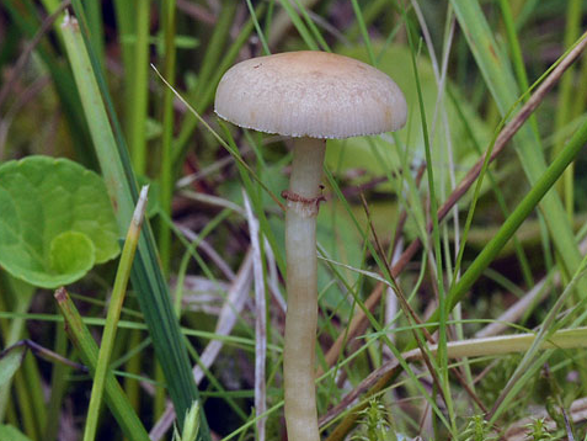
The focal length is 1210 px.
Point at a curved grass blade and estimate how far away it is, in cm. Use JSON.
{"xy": [148, 250], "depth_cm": 18.4}
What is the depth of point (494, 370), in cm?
22.6
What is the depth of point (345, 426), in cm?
18.8
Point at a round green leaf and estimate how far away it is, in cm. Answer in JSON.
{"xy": [44, 218], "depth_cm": 21.3}
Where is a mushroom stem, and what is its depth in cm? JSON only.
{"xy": [305, 356], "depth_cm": 17.4}
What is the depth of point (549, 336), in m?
0.182
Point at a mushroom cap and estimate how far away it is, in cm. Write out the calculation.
Location: (310, 95)
Edge pixels: (217, 90), (404, 102)
Apparent size = sqrt((404 - 217)**2 + (102 - 90)**2) = 187 px
Real size ~ 2.5 cm
Depth = focal length * real size / apparent size = 1210 * 2.5 / 187 = 16.2 cm
